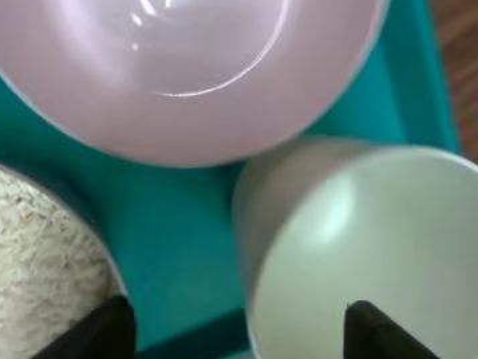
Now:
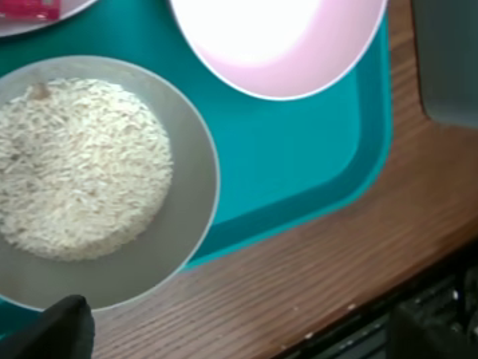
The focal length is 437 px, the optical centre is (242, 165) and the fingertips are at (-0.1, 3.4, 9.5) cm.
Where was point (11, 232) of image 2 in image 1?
out of view
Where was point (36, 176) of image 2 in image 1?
out of view
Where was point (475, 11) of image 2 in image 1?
out of view
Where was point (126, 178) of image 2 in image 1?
[34, 286]
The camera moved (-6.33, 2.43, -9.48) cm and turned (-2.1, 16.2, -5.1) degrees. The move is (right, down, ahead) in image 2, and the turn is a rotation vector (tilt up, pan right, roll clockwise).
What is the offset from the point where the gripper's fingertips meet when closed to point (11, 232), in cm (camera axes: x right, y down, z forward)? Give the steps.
Match in image 1: out of view, so can't triangulate
Estimated depth: about 21.2 cm
Right of the camera = (x - centre x) * depth / focal length = (11 - 242) * 21.2 / 437 = -11.2 cm
Down from the camera = (y - centre y) * depth / focal length = (232 - 165) * 21.2 / 437 = 3.3 cm
From the fingertips = (right, down, depth) - fingertips = (-11.2, 3.3, 21.2) - (-0.1, 3.4, 9.5) = (-11.1, -0.1, 11.7) cm
If I closed now, would that point be between the fingertips? no
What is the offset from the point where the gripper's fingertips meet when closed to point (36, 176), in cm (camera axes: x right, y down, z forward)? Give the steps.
Match in image 1: out of view, so can't triangulate
Estimated depth: about 21.0 cm
Right of the camera = (x - centre x) * depth / focal length = (36 - 242) * 21.0 / 437 = -9.9 cm
Down from the camera = (y - centre y) * depth / focal length = (176 - 165) * 21.0 / 437 = 0.5 cm
From the fingertips = (right, down, depth) - fingertips = (-9.9, 0.5, 21.0) - (-0.1, 3.4, 9.5) = (-9.8, -2.9, 11.5) cm
If I closed now, would that point be between the fingertips? no
